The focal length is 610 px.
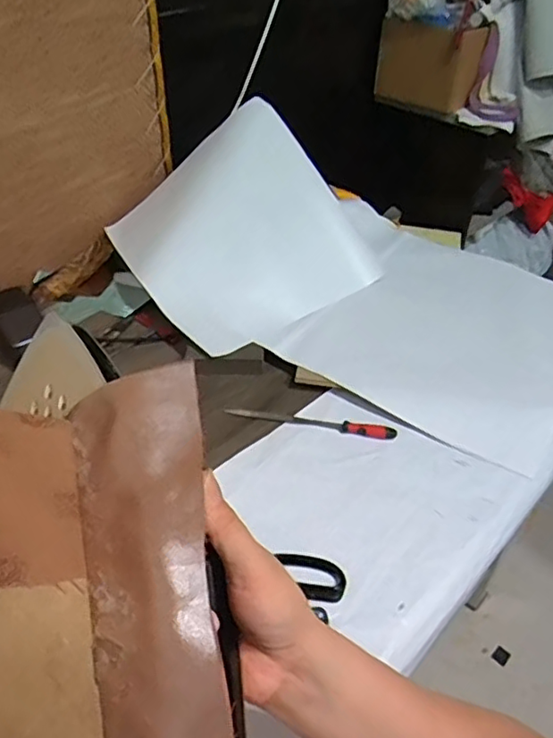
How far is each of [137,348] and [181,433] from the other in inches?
23.21

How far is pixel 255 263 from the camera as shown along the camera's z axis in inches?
32.10

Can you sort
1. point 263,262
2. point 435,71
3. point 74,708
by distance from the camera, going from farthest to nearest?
point 435,71, point 263,262, point 74,708

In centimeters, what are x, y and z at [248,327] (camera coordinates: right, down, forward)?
(-3.7, -5.5, 79.9)

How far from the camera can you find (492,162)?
1420mm

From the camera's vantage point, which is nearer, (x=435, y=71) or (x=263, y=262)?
(x=263, y=262)

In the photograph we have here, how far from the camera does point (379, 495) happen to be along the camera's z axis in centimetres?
62.1

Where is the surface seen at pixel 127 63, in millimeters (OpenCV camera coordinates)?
(-211, -432, 862)

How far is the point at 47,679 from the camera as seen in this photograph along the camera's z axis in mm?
201

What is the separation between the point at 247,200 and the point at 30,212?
0.307 m

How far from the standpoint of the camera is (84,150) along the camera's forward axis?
2.869ft

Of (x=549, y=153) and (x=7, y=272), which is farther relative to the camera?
(x=549, y=153)

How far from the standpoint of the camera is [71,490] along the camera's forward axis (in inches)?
9.35

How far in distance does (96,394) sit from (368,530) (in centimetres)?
40.6

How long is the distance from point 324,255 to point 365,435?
11.77 inches

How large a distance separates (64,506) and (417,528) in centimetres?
43.7

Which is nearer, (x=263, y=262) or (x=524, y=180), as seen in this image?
(x=263, y=262)

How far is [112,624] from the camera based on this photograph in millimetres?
219

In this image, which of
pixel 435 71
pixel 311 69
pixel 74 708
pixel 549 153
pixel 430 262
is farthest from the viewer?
pixel 311 69

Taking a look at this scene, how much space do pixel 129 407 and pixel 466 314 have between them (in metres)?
0.690

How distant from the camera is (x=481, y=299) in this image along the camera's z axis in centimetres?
86.7

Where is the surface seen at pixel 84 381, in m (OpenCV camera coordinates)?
(-0.081, 0.005, 0.254)

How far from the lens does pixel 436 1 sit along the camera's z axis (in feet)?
3.987
